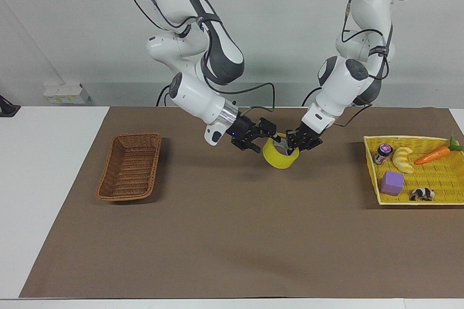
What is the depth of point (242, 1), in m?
1.466
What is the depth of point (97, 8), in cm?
147.7
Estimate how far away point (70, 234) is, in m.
0.880
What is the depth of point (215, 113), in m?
0.701
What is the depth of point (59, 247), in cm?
85.6
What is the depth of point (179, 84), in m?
0.643
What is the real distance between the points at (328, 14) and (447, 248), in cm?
131.2
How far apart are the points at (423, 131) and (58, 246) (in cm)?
145.3
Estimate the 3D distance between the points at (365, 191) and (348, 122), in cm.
34.9
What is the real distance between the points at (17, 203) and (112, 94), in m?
1.214
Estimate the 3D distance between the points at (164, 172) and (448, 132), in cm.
120.8
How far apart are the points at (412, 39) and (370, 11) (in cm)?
117.8
